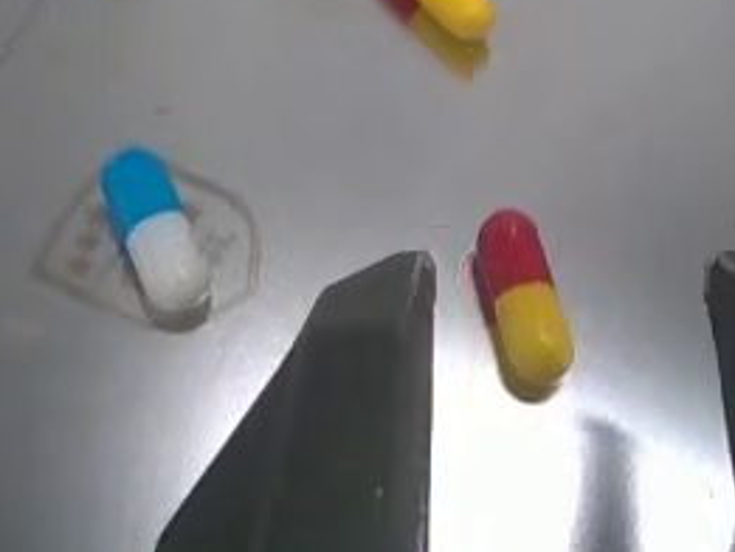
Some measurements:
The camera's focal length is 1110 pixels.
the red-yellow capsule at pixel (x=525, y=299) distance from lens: 0.12 meters
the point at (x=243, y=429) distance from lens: 0.08 meters
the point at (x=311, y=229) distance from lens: 0.13 meters
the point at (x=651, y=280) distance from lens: 0.13 meters
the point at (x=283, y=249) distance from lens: 0.13 meters
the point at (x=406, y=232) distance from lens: 0.13 meters
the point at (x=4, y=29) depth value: 0.14 meters
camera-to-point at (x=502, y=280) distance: 0.12 meters
